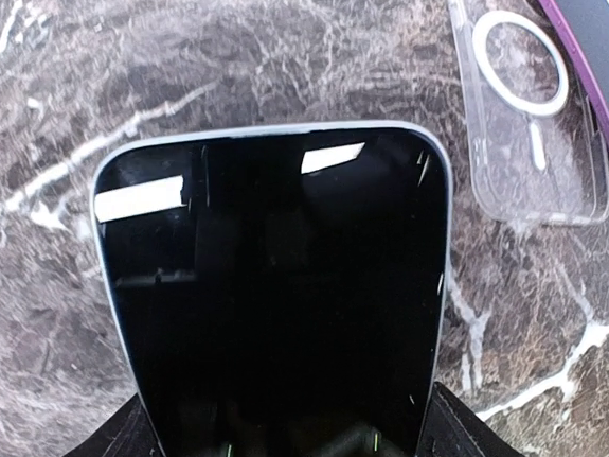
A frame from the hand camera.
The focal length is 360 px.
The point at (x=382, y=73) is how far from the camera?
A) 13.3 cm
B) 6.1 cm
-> A) 13.3 cm
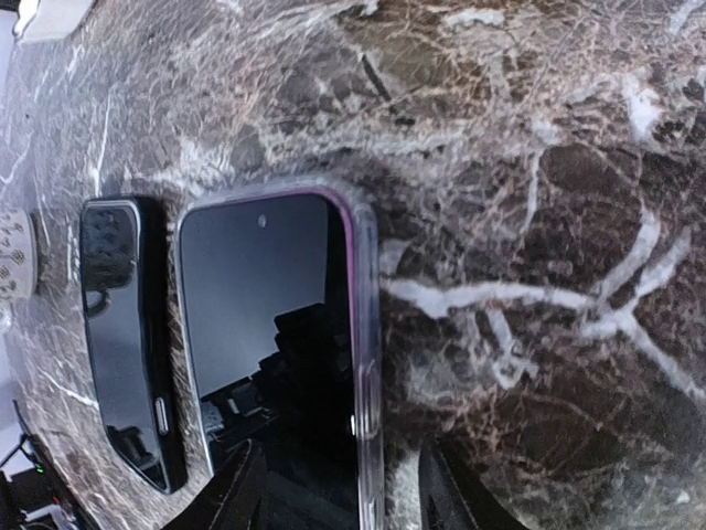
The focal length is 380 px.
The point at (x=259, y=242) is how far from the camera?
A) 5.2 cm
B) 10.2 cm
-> B) 10.2 cm
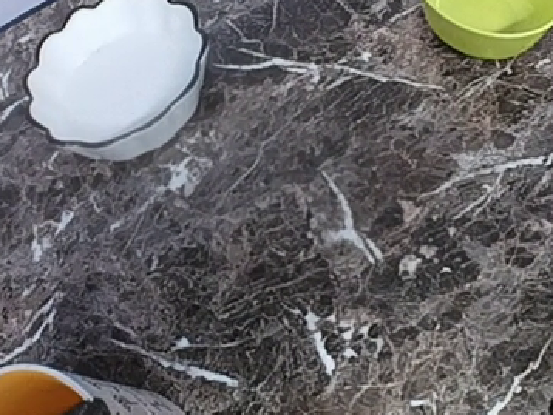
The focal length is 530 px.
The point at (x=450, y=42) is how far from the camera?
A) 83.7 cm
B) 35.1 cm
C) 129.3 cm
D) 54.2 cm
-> B) 35.1 cm
